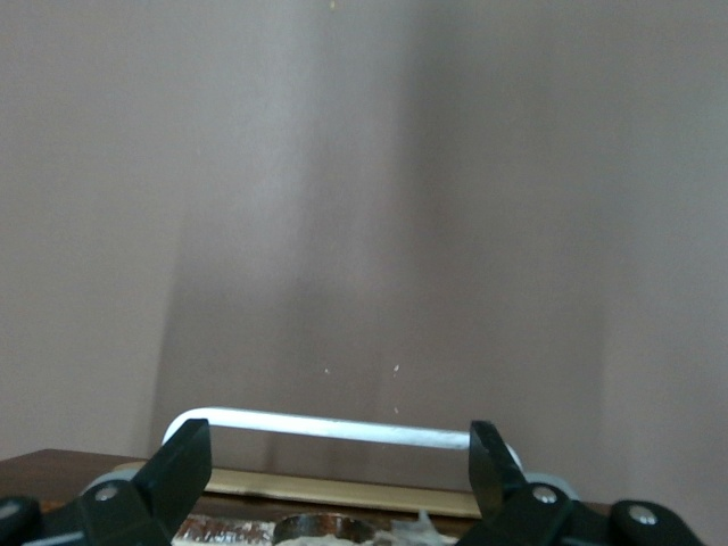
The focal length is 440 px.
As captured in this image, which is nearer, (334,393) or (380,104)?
(334,393)

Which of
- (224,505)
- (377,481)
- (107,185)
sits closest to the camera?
(224,505)

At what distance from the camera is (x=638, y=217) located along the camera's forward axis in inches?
14.26

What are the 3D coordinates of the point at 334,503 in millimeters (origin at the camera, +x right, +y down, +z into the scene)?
(-15, 100, 195)

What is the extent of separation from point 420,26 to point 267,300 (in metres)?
0.268

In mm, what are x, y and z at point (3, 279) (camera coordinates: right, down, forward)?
(-290, 1, 348)

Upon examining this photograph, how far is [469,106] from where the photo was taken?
371 mm

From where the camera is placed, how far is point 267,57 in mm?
373

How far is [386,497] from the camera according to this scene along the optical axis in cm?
19.9

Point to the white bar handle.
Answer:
(341, 428)

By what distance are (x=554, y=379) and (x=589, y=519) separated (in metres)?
0.262

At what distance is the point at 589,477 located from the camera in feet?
1.108

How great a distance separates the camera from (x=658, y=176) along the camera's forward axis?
36.7cm

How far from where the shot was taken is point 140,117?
365mm

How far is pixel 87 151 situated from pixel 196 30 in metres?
0.139

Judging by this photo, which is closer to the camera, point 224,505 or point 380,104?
point 224,505

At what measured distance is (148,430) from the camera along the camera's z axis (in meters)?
0.336

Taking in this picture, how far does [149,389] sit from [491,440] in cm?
29.4
